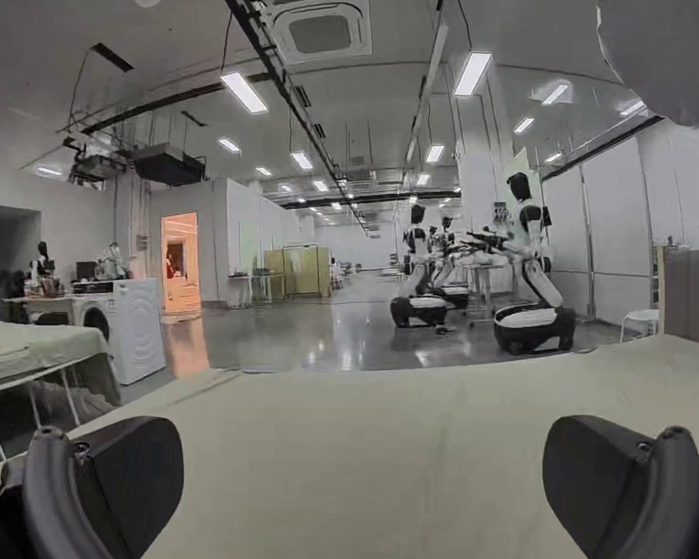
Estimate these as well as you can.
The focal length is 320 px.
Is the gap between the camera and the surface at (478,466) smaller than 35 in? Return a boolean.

true

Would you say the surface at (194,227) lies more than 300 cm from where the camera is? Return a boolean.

true

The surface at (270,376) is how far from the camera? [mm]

roughly 1116 mm

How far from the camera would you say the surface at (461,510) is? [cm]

roughly 38.7 cm

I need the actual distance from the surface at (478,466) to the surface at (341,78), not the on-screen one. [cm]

roughly 736.2 cm

